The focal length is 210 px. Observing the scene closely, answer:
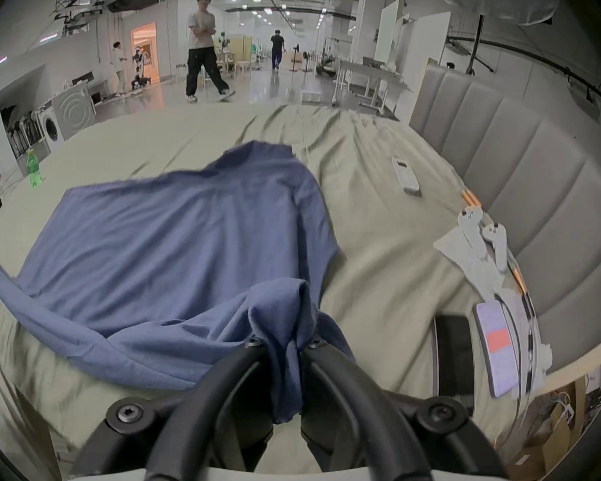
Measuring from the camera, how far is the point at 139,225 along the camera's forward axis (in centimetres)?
28.1

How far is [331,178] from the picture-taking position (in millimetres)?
420

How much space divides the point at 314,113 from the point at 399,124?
413 millimetres

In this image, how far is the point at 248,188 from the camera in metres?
0.355

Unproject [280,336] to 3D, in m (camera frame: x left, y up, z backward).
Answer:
(0.009, -0.045, -0.091)

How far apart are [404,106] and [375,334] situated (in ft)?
10.824

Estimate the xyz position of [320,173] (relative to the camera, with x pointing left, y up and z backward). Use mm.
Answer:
(-44, 141, -426)

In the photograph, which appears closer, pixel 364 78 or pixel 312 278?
pixel 312 278

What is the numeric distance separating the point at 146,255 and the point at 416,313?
0.392 metres

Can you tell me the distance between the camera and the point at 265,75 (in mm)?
4366

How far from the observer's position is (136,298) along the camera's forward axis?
208 millimetres

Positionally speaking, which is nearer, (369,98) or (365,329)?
(365,329)

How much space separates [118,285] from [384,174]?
56.3 cm

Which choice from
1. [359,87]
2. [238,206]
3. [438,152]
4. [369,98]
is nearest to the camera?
[238,206]

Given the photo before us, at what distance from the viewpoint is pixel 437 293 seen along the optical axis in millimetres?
268

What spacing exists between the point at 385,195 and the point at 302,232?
0.221m

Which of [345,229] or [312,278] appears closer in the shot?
[312,278]

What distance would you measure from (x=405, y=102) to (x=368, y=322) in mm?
3295

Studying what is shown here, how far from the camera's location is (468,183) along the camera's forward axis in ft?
1.693

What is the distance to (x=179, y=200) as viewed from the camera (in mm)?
324

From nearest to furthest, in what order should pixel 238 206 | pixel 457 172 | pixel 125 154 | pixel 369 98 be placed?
pixel 238 206 → pixel 125 154 → pixel 457 172 → pixel 369 98

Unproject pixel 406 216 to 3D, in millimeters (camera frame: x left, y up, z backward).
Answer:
(-207, 46, -375)

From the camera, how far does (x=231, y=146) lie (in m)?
0.475
